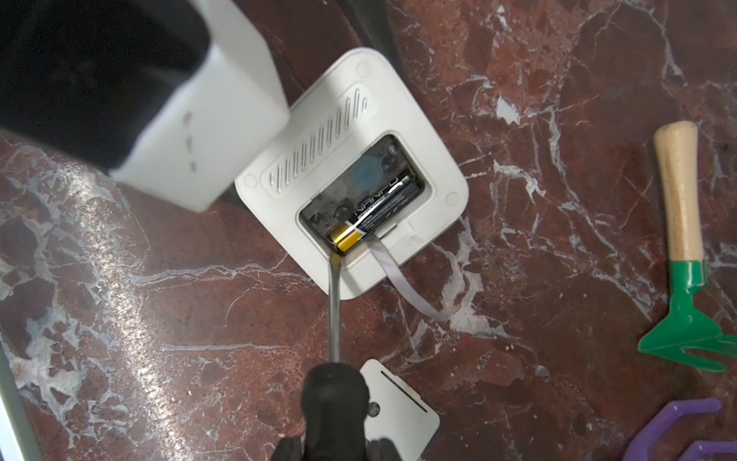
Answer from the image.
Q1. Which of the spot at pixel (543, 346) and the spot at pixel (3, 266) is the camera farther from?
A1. The spot at pixel (543, 346)

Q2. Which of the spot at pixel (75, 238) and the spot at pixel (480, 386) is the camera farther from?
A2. The spot at pixel (480, 386)

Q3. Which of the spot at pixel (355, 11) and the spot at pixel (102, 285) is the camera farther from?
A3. The spot at pixel (102, 285)

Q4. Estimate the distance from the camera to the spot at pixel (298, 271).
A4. About 207mm

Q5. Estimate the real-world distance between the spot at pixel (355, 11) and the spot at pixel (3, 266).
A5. About 217mm

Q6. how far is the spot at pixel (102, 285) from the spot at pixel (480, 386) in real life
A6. About 236mm

